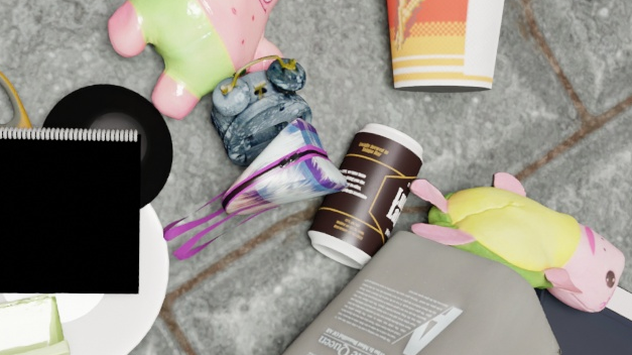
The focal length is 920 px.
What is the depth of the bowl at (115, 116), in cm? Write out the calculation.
Endpoints: (61, 98), (166, 182)
Actual size ~ 11.9 cm
Apparent size = sqrt((166 - 61)**2 + (182 - 98)**2) = 134 px
Distance = focal length * actual size / apparent size = 920 * 11.9 / 134 = 81.7 cm
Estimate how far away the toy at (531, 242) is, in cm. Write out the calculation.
Endpoints: (413, 182), (619, 280)
Actual size ~ 22.0 cm
Apparent size = sqrt((619 - 413)**2 + (280 - 182)**2) = 228 px
Distance = focal length * actual size / apparent size = 920 * 22.0 / 228 = 88.8 cm
